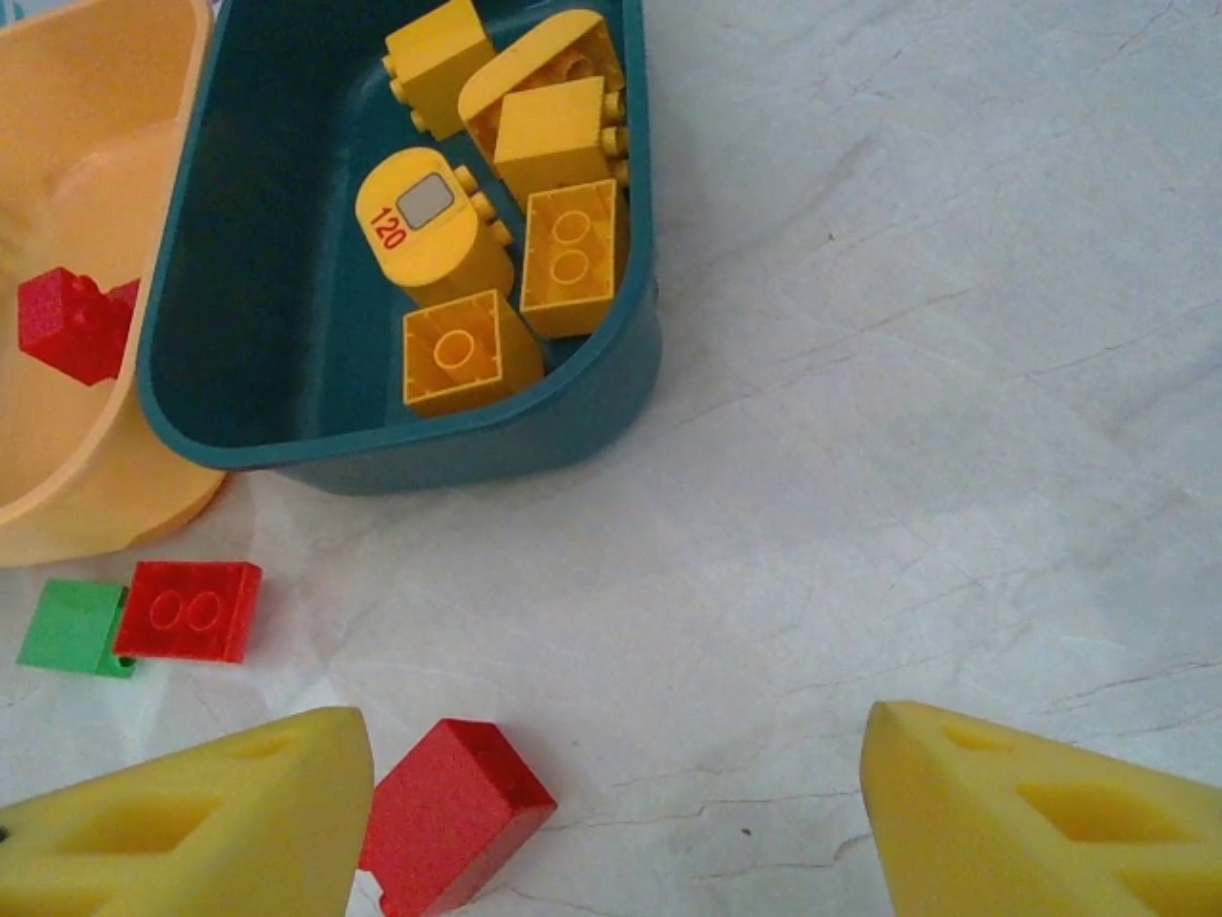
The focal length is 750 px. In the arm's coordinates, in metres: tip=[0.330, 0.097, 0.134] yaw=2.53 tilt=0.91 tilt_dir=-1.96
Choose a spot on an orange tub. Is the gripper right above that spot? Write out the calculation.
Orange tub: pixel (100, 75)
Going straight down, the gripper lands at: (739, 770)
Gap right in the picture ≈ -0.263 m
Gap up in the picture ≈ 0.299 m
Picture right, in the arm's axes = (cos(yaw), sin(yaw)) = (cos(2.53), sin(2.53)) = (-0.819, 0.574)
Picture up, in the arm's axes = (-sin(yaw), cos(yaw)) = (-0.574, -0.819)
Move = gap right × picture right + gap up × picture up = -0.263 × (-0.819, 0.574) + 0.299 × (-0.574, -0.819) = (0.044, -0.396) m
New position = tip + move = (0.330, 0.097) + (0.044, -0.396) = (0.374, -0.299) m
Distance to move = √(0.044² + (-0.396)²) = 0.398 m
Lined up (within 0.02 m)? 0.398 ≥ 0.02, so no
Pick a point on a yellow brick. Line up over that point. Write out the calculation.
Yellow brick: pixel (440, 48)
Going straight down, the gripper lands at: (739, 770)
Gap right in the picture ≈ -0.089 m
Gap up in the picture ≈ 0.260 m
Picture right, in the arm's axes = (cos(yaw), sin(yaw)) = (cos(2.53), sin(2.53)) = (-0.819, 0.574)
Picture up, in the arm's axes = (-sin(yaw), cos(yaw)) = (-0.574, -0.819)
Move = gap right × picture right + gap up × picture up = -0.089 × (-0.819, 0.574) + 0.260 × (-0.574, -0.819) = (-0.076, -0.264) m
New position = tip + move = (0.330, 0.097) + (-0.076, -0.264) = (0.254, -0.167) m
Distance to move = √((-0.076)² + (-0.264)²) = 0.275 m
Already lined up (within 0.02 m)? 0.275 ≥ 0.02, so no
